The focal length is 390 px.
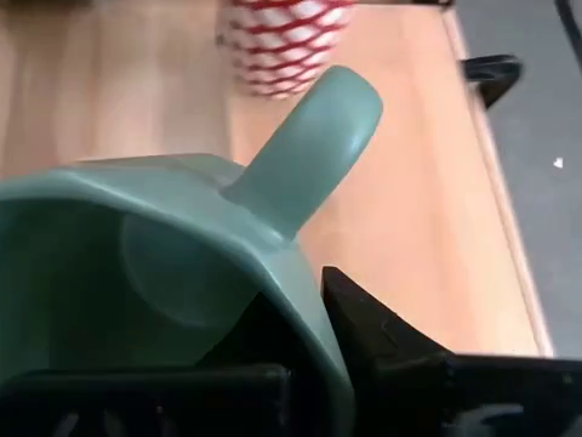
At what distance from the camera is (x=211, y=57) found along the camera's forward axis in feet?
1.14

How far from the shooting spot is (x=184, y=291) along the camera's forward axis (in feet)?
0.44

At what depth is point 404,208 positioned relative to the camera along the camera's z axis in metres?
0.28

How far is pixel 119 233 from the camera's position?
0.13 meters

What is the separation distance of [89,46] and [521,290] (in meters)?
0.39

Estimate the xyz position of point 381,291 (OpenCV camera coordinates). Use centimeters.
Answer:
(5.9, 4.8, 26.1)

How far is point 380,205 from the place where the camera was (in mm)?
280

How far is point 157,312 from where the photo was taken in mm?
135

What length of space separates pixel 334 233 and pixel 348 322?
0.20m

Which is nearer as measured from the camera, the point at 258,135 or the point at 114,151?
the point at 258,135

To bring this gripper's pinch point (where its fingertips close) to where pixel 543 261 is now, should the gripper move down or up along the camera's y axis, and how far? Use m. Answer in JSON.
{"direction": "down", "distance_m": 0.126}

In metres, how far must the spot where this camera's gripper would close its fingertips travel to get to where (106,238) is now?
0.07

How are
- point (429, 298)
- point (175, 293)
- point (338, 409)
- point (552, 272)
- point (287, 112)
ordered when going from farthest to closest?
point (552, 272) → point (287, 112) → point (429, 298) → point (175, 293) → point (338, 409)

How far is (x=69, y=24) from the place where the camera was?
33.3 centimetres

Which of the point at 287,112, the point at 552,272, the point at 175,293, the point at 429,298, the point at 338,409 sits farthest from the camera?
the point at 552,272

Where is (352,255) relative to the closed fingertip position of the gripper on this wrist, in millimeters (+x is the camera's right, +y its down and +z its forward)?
(36, 6, 155)

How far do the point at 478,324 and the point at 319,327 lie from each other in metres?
0.24

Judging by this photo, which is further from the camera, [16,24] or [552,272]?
[552,272]

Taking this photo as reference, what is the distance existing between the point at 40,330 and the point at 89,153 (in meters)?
0.23

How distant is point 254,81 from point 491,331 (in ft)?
0.77

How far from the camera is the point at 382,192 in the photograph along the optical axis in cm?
28.4

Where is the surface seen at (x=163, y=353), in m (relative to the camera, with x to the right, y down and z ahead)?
(-0.042, 0.045, 0.128)

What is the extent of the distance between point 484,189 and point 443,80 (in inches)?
3.84

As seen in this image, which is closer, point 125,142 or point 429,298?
point 429,298

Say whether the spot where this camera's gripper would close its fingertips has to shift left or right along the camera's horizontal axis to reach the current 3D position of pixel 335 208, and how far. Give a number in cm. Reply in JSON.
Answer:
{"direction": "right", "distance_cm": 2.6}

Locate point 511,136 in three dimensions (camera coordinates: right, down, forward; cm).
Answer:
(81.7, -30.5, 150.3)

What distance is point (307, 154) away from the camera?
2.84 inches
